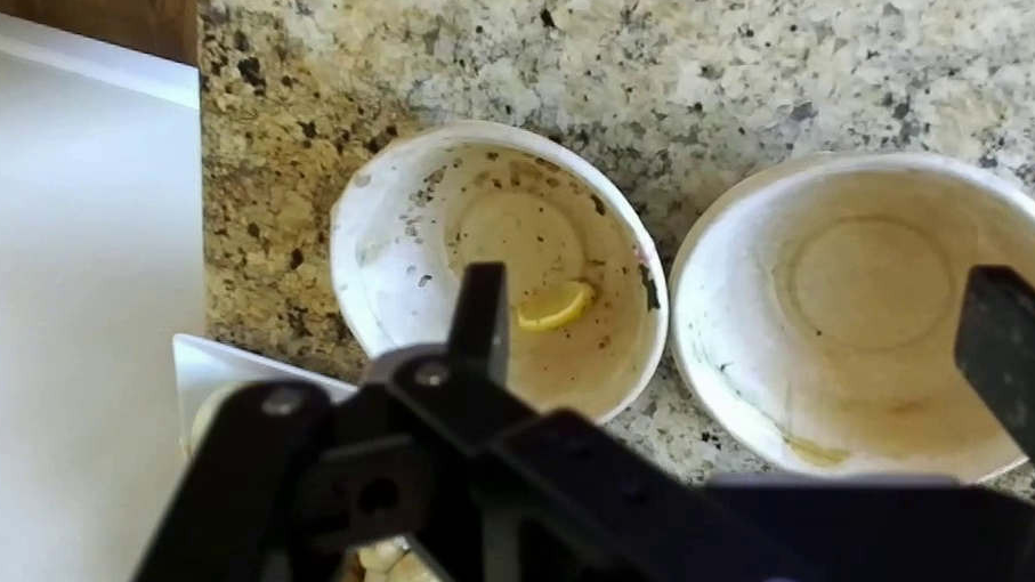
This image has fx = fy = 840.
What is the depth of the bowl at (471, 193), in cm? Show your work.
Actual size ≈ 19.9 cm
Edges: (334, 208), (667, 312)
Size in the image = √((667 − 334)² + (312 − 208)²) = 349 px
Distance from the camera = focal length × actual size ÷ size in the image = 840 × 19.9 ÷ 349 = 47.9 cm
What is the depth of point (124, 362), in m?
0.964
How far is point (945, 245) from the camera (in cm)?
45.2
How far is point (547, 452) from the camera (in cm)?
9.1
